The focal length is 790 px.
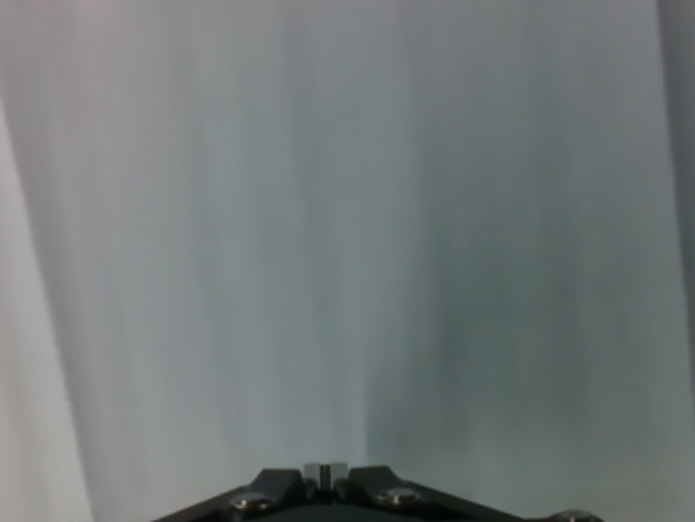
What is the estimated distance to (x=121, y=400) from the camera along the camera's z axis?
28.5 cm

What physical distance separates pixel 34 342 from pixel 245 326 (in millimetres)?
78

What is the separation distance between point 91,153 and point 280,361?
0.321 feet

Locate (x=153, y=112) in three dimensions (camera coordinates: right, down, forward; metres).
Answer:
(-0.066, -0.051, 0.270)

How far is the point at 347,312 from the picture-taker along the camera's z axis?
274 mm

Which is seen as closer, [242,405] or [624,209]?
[624,209]

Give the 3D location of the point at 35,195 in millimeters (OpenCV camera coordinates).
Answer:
(-109, -23, 278)

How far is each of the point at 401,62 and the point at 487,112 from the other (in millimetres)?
33

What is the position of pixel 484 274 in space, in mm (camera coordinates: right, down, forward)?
(46, 4, 268)

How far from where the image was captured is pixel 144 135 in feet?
0.890

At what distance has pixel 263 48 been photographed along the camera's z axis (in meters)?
0.264

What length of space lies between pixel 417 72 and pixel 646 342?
0.118 m

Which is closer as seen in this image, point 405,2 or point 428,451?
point 405,2

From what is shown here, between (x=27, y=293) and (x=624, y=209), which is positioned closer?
(x=624, y=209)

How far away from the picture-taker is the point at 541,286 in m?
0.267

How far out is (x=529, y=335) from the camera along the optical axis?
0.270 meters

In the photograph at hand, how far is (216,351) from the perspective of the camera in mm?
280

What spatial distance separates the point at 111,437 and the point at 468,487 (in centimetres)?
13.0

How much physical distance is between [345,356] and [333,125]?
80mm

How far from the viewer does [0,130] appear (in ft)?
0.903

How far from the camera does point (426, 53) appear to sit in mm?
260
